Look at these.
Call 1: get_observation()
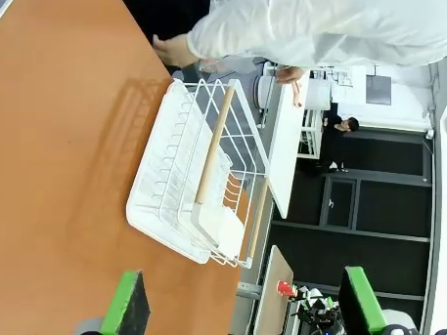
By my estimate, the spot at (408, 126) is 199 inches from the camera.
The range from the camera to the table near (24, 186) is 15 inches.
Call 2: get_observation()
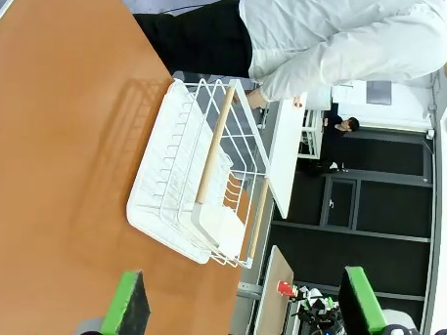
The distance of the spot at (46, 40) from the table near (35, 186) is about 7 inches.
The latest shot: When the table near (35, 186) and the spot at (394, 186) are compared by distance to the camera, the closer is the table near (35, 186).
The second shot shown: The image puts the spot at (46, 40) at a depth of 16 inches.
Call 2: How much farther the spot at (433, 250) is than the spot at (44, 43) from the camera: 154 inches.
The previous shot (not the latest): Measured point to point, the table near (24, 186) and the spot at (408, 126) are 224 inches apart.
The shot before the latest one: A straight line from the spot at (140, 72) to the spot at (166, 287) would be 18 inches long.
